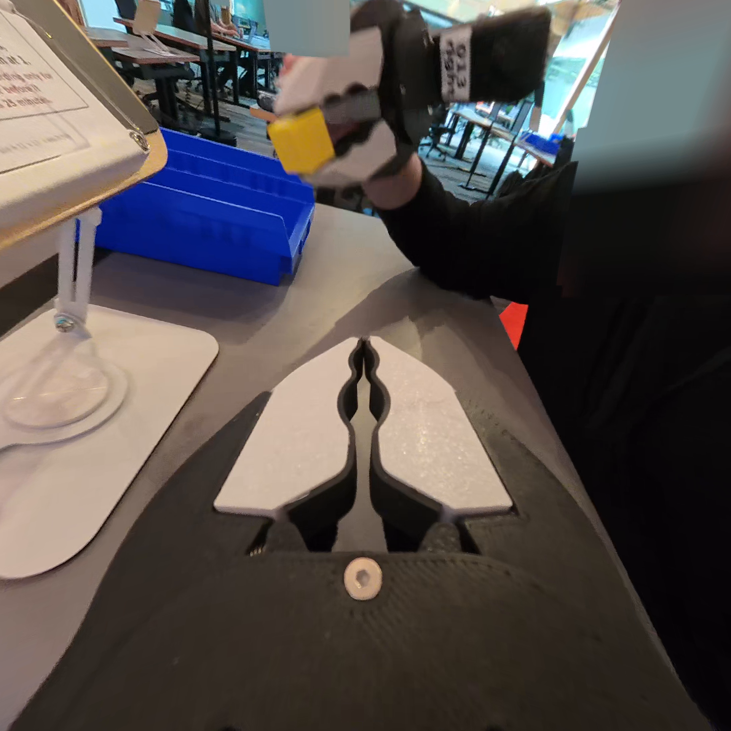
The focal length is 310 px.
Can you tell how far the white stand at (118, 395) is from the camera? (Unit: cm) Around 25.7 cm.
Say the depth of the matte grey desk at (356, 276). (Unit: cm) Around 49.5 cm.
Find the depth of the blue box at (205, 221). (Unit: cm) Around 35.7 cm.
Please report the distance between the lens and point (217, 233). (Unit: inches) Around 14.6 in.
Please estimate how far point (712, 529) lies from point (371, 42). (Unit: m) Around 0.398 m.
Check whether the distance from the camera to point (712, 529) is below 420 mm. Yes.
